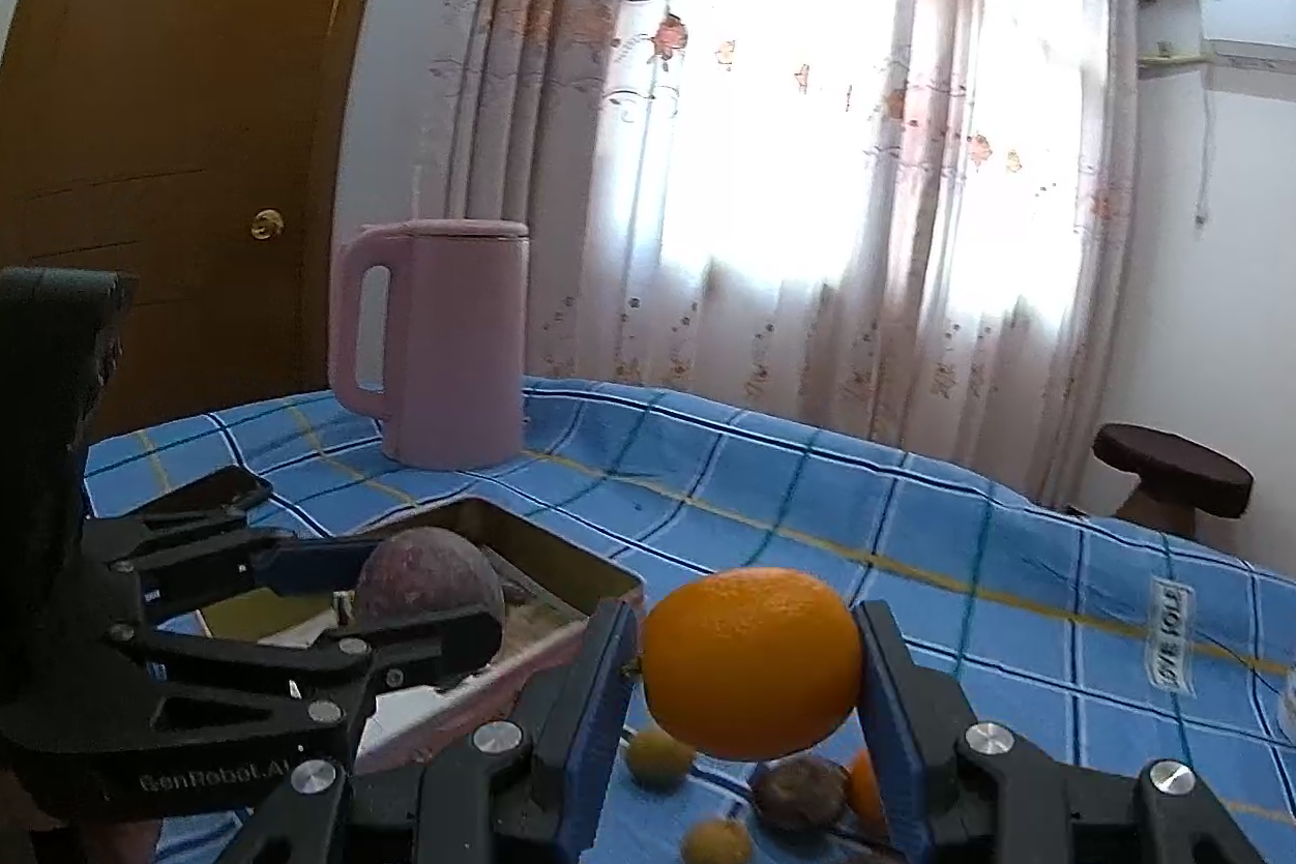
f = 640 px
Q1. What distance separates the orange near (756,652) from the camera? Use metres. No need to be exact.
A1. 0.09

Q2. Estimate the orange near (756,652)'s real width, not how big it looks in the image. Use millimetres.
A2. 36

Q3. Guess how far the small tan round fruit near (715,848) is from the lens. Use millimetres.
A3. 194

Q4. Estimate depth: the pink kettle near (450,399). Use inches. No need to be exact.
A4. 20

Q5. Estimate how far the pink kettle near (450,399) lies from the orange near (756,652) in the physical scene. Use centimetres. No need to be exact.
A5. 48

